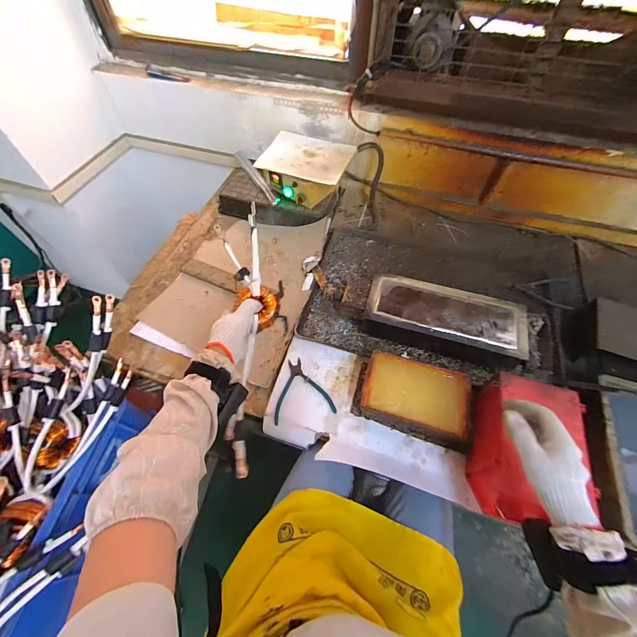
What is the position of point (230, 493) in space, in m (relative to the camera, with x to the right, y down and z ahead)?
(-0.214, 0.424, 0.728)

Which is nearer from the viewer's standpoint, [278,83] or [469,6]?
[469,6]

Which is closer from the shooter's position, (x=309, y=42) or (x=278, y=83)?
(x=309, y=42)

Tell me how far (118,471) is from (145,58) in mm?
1337

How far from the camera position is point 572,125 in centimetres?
75.7

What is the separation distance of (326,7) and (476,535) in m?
1.826

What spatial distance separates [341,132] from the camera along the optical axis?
0.950 metres

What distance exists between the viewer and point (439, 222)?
3.187ft

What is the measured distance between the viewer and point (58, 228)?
1.182 m

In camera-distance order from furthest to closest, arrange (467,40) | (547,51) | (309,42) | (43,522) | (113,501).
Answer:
(309,42), (467,40), (547,51), (43,522), (113,501)

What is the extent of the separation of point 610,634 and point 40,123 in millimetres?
1643

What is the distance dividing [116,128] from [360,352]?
51.06 inches

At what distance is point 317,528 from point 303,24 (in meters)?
1.234

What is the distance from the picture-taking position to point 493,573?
1.103 metres

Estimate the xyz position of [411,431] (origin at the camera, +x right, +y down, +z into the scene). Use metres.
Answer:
(0.186, 0.225, 0.599)

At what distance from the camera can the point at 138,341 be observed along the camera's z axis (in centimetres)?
74.2

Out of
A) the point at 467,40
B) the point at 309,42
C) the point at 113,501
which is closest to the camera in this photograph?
the point at 113,501

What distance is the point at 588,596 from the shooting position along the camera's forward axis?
1.060 ft

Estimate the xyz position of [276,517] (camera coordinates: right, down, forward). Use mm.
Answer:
(-75, 355, 535)

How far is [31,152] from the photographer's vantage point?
942mm

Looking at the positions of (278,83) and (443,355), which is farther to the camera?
(278,83)

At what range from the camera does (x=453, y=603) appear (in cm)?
47.8

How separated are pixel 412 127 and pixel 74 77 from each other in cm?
113.1
